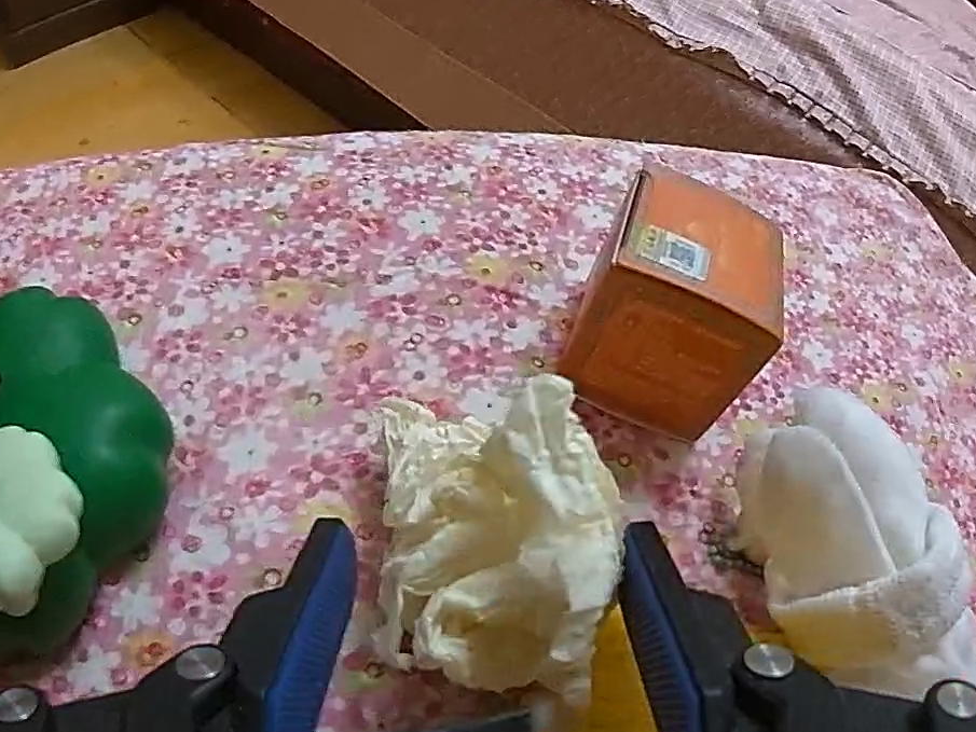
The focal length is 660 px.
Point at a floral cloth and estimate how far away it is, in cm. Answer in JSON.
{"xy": [293, 282], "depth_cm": 18.3}
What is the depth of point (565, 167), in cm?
23.9
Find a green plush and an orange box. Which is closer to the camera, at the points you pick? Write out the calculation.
Green plush: at (36, 360), depth ≈ 12.6 cm
Orange box: at (676, 321), depth ≈ 14.6 cm
Depths: 12.6 < 14.6
Closer: green plush
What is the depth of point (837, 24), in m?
0.629
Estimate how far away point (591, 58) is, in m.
0.705
